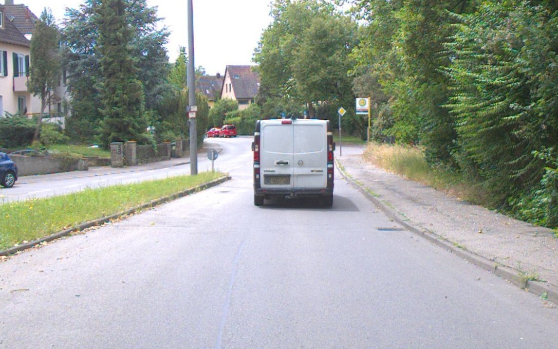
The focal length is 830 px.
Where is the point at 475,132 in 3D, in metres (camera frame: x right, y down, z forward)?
(4.14, -0.83, 17.37)

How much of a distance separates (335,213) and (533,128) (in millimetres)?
5088

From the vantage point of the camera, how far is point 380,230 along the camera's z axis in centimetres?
1473

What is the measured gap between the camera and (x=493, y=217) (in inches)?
595

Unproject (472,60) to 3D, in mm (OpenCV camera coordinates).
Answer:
(4224, -2362, 17840)

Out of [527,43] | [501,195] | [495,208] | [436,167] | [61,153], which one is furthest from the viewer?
[61,153]

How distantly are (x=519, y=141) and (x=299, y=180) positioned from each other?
15.8ft

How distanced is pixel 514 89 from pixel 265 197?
20.6ft

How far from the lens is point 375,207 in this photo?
63.8 feet

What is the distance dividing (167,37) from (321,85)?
57.6 feet

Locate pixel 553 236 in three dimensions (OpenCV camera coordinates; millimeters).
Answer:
(3981, 852, 11987)

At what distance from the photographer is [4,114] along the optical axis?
179 feet

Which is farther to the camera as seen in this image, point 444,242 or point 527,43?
point 527,43

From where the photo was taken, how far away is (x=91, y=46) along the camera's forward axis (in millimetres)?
64569

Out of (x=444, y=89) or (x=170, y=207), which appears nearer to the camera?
(x=170, y=207)

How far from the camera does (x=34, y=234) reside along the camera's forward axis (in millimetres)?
11892

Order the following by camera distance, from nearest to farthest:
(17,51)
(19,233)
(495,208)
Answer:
(19,233), (495,208), (17,51)

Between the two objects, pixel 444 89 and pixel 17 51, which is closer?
pixel 444 89

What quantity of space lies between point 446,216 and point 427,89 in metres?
7.87

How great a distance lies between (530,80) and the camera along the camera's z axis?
14434mm

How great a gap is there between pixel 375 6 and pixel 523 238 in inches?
593

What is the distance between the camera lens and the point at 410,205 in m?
18.2

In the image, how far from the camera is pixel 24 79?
56.3m
